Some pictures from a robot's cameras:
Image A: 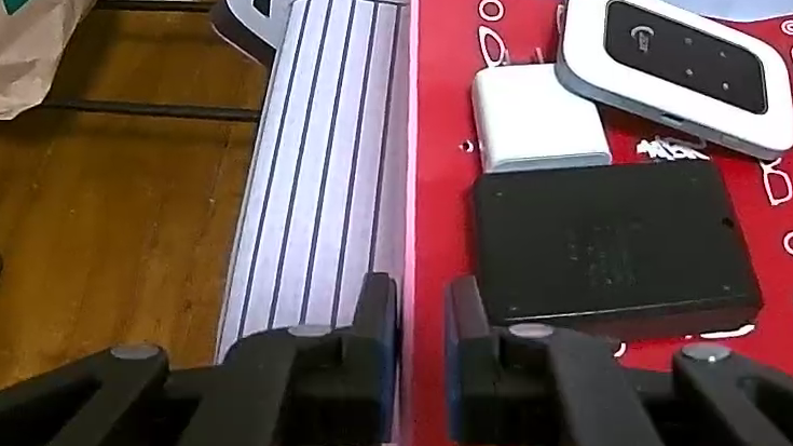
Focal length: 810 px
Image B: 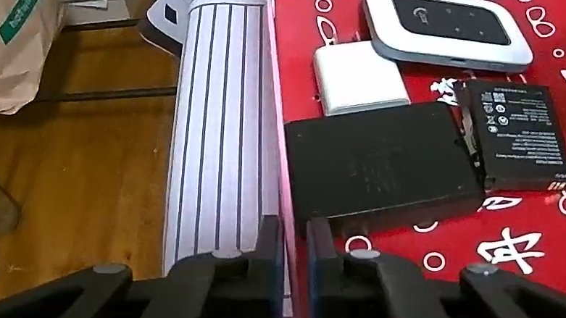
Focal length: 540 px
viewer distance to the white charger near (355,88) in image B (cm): 27.8
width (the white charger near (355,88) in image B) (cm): 4.4
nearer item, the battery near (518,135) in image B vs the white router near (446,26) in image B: battery
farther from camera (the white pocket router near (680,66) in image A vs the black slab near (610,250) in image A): white pocket router
